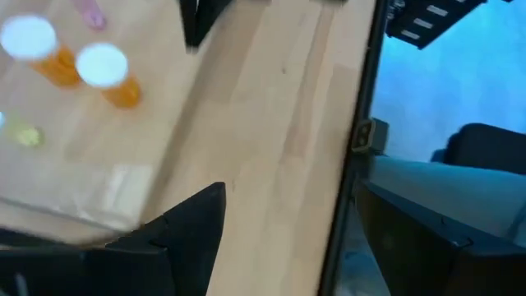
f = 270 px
### How wide should I open the fingers to get around the white cap at pixel (101, 64)? Measure in millimeters.
46 mm

### Say the depth of the white cap at pixel (101, 64). Measure in millimeters.
256 mm

